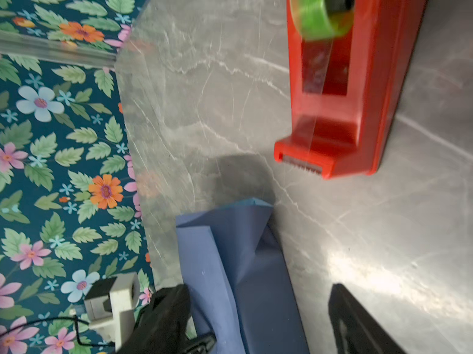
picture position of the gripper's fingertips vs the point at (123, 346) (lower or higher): higher
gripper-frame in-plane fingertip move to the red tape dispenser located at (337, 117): 4.9 centimeters right, 6.2 centimeters up
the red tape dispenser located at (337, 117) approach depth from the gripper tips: 6.4 centimeters
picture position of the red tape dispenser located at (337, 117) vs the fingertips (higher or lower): higher
